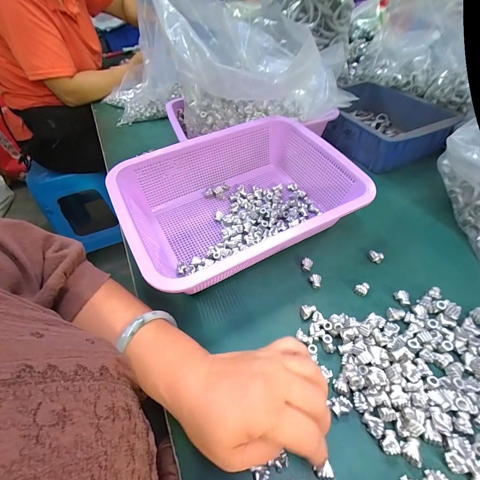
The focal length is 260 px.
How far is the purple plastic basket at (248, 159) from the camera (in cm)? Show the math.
Opposite edges: (142, 276), (362, 169)
Real span ~ 34.4 cm
Span in the image = sqrt((362 - 142)**2 + (276 - 169)**2) = 245 px
Distance from the camera = focal length * real span / span in the image = 260 * 34.4 / 245 = 36.5 cm
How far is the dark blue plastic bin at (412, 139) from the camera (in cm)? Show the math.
Opposite edges: (345, 88), (446, 139)
Real span ~ 23.7 cm
Span in the image = sqrt((446 - 345)**2 + (139 - 88)**2) = 113 px
Distance from the camera = focal length * real span / span in the image = 260 * 23.7 / 113 = 54.5 cm
